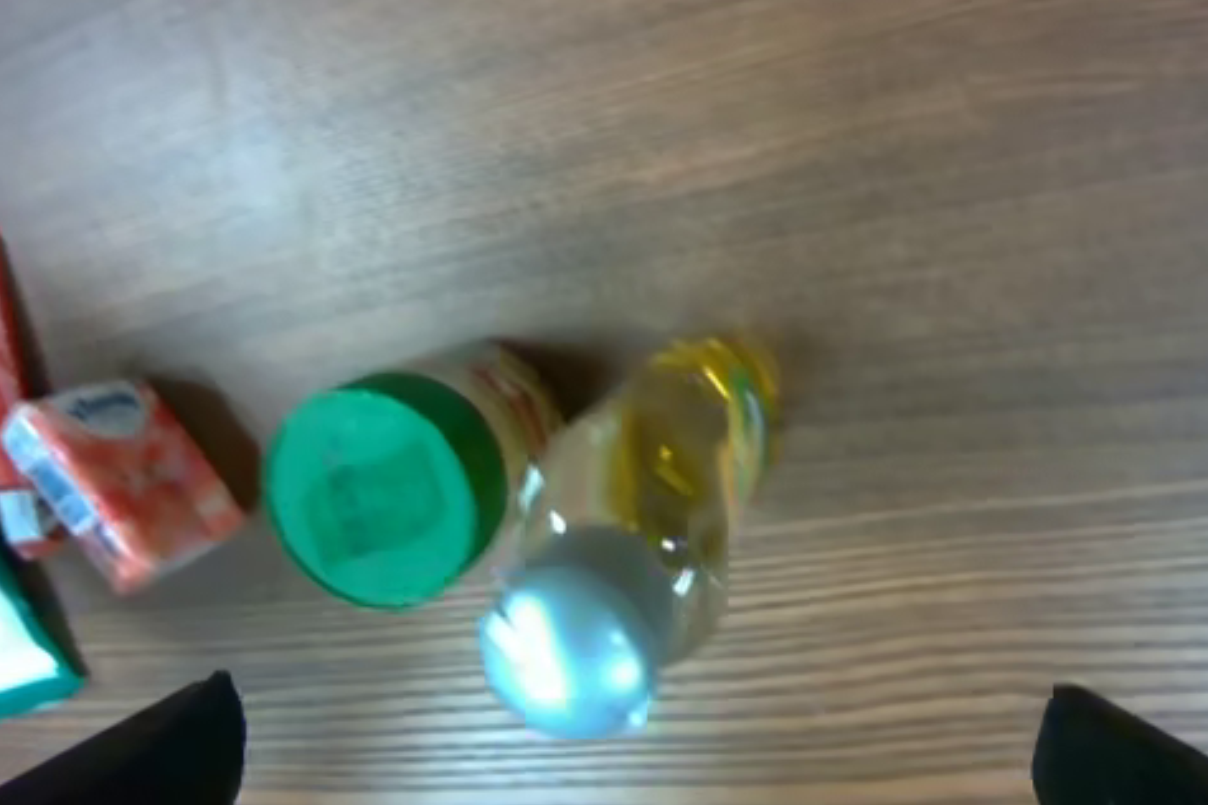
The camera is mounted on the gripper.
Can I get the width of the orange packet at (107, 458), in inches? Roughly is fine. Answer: 3 in
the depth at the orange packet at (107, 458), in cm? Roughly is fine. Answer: 30 cm
